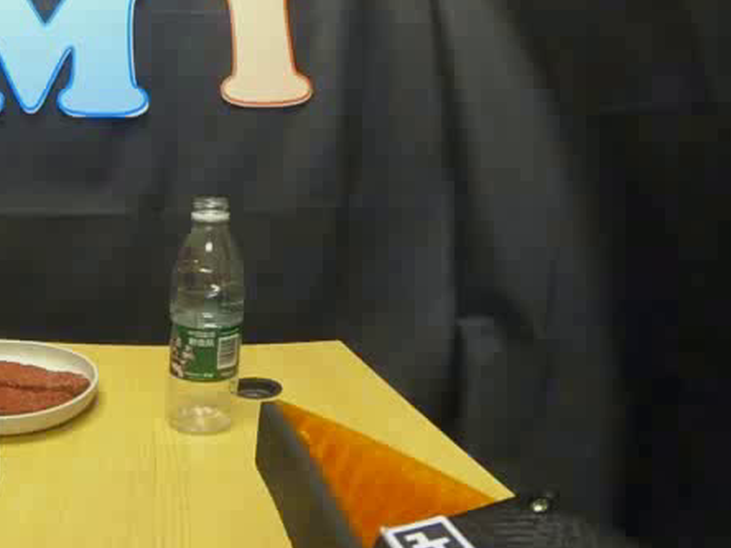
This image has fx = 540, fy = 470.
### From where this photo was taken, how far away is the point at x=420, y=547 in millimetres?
The point at x=420, y=547 sits about 83 mm away.

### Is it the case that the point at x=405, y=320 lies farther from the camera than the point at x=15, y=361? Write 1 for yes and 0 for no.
1

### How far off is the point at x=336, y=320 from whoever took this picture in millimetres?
Its depth is about 949 mm.

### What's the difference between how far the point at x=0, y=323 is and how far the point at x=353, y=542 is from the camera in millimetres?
603 mm more distance.

